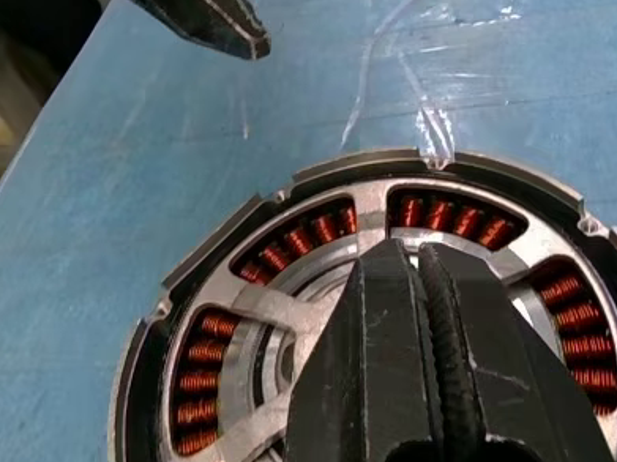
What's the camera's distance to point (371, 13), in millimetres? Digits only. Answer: 237
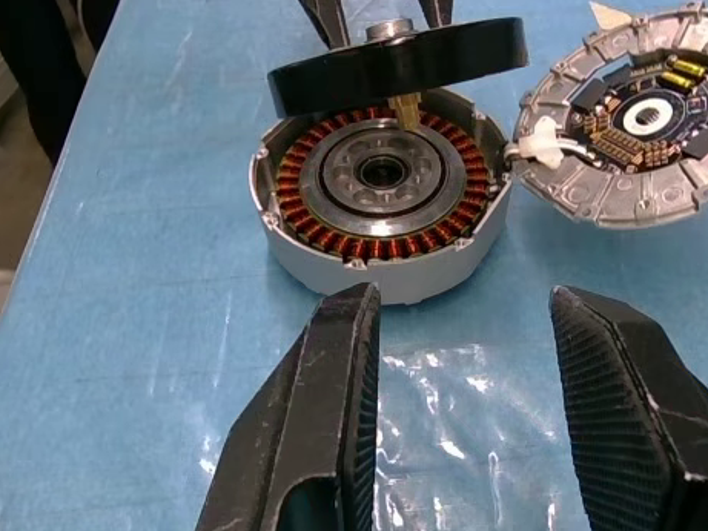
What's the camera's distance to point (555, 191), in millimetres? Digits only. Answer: 191
